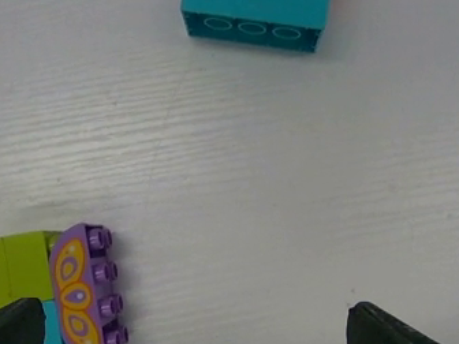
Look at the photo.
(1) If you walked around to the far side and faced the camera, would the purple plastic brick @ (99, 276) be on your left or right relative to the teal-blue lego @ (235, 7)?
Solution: right
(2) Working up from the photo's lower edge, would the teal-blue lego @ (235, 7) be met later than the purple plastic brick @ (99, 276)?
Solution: yes
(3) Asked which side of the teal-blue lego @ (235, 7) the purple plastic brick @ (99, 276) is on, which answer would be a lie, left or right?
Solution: right
